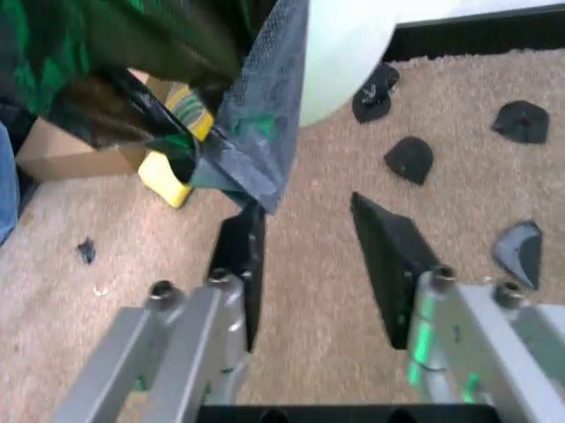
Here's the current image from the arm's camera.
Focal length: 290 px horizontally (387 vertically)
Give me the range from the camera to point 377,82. 51.1 cm
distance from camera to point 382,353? 32.5 cm
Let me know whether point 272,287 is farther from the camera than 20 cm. yes
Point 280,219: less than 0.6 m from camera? yes
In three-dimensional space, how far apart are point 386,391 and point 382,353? 3.0 cm
